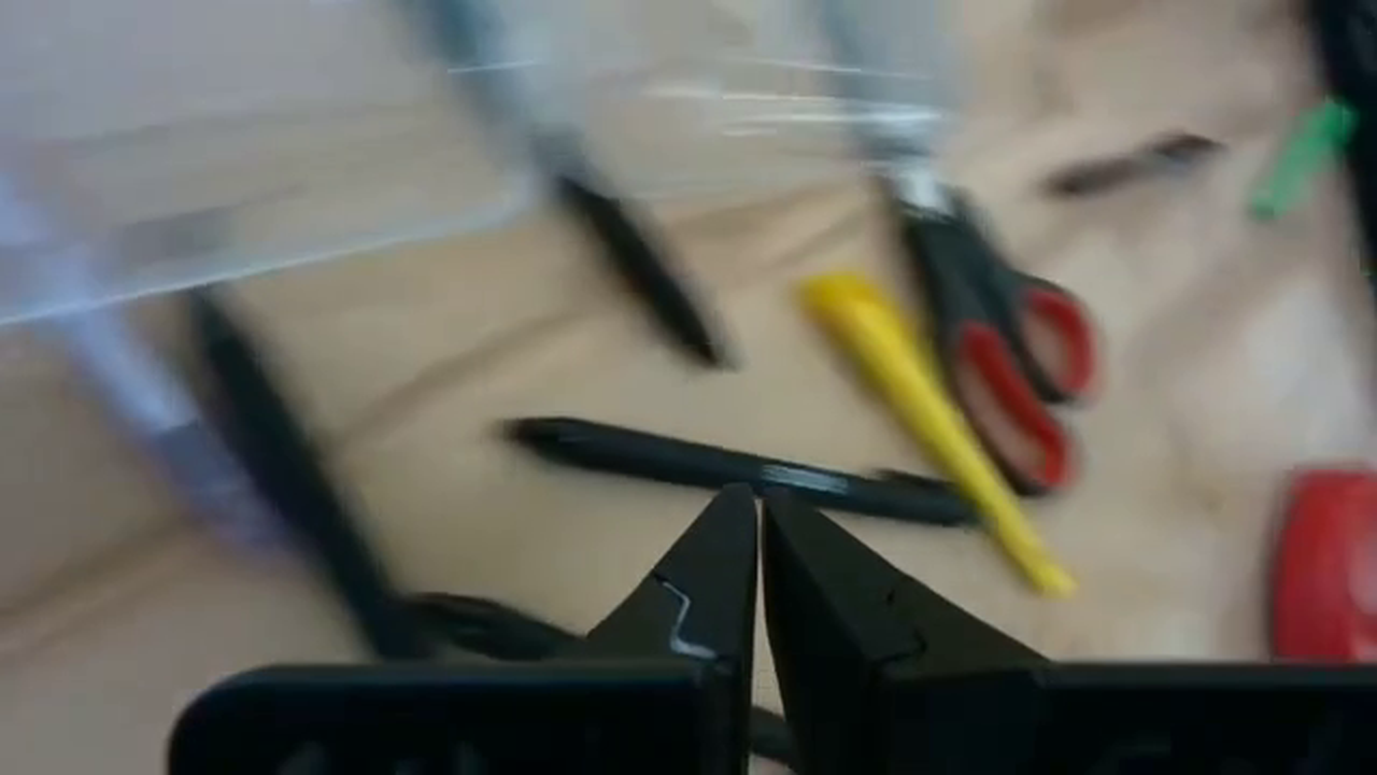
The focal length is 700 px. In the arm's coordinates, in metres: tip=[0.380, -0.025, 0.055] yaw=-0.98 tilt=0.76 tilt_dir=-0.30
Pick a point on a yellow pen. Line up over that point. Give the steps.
Yellow pen: pixel (926, 420)
Where the gripper would land: (545, 498)
Offset right in the image ≈ 0.127 m
Offset up in the image ≈ 0.023 m
Image right, in the arm's axes = (cos(yaw), sin(yaw)) = (cos(-0.98), sin(-0.98)) = (0.557, -0.830)
Image up, in the arm's axes = (-sin(yaw), cos(yaw)) = (0.830, 0.557)
Move = offset right × image right + offset up × image up = 0.127 × (0.557, -0.830) + 0.023 × (0.830, 0.557) = (0.090, -0.093) m
Target = tip + move = (0.380, -0.025) + (0.090, -0.093) = (0.470, -0.118) m
Length of the move = √(0.090² + (-0.093)²) = 0.129 m
Lined up already (within 0.02 m)? 0.129 ≥ 0.02, so no
